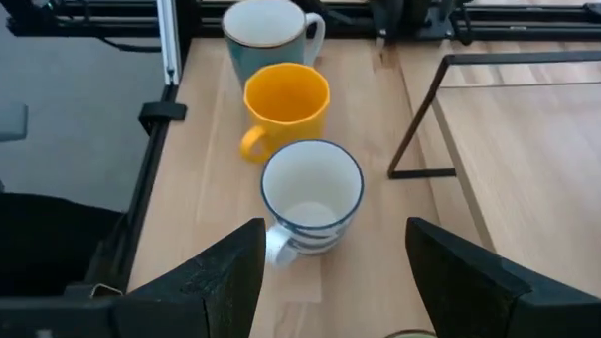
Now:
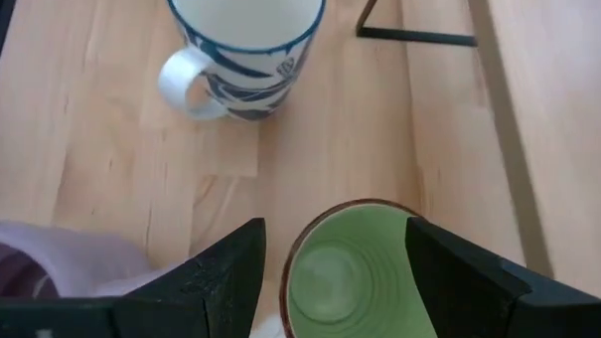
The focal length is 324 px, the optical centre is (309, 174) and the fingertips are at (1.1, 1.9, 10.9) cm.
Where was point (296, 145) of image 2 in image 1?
[350, 273]
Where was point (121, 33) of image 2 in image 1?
[218, 197]
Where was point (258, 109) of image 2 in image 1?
[320, 251]
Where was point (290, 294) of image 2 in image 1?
out of view
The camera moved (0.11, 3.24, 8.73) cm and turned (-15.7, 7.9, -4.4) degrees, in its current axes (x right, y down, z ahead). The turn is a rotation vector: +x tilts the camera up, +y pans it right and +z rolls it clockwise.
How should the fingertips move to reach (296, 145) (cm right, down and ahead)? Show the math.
Match in image 1: (350, 273)
Lens distortion: small
Corrected for the turn = (350, 273) rotated by (15.7, -7.9, 4.4) degrees = (300, 182)
Parallax in y = 182 - 145 = 37 px
Pixels from centre = 182 - 174 = 8 px
Depth = (focal length * move down - pixels from centre * move ahead) / parallax = (324 * 3.24 - 8 * 8.73) / 37 = (1049.76 - 69.84) / 37 = 979.92 / 37 = 26.5 cm
Right of the camera = (x - centre x) * depth / focal length = (296 - 309) * 26.5 / 324 = -1.1 cm
Down from the camera = (y - centre y) * depth / focal length = (145 - 174) * 26.5 / 324 = -2.4 cm
From the fingertips = (right, down, depth) - fingertips = (-1.1, -2.4, 26.5) - (1.1, 1.9, 10.9) = (-2.2, -4.3, 15.6) cm
Would the fingertips close on that exact spot? no
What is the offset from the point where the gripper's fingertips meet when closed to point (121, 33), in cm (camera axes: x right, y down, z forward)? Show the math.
Match in image 1: (218, 197)
Lens distortion: small
Corrected for the turn = (218, 197) rotated by (15.7, -7.9, 4.4) degrees = (167, 97)
Parallax in y = 97 - 33 = 64 px
Pixels from centre = 97 - 174 = -77 px
Depth = (focal length * move down - pixels from centre * move ahead) / parallax = (324 * 3.24 - (-77) * 8.73) / 64 = (1049.76 - (-672.21)) / 64 = 1721.97 / 64 = 26.9 cm
Right of the camera: about -15.8 cm
Down from the camera: about -11.8 cm
From the fingertips = (right, down, depth) - fingertips = (-15.8, -11.8, 26.9) - (1.1, 1.9, 10.9) = (-16.9, -13.7, 16.0) cm
Would the fingertips close on that exact spot? no
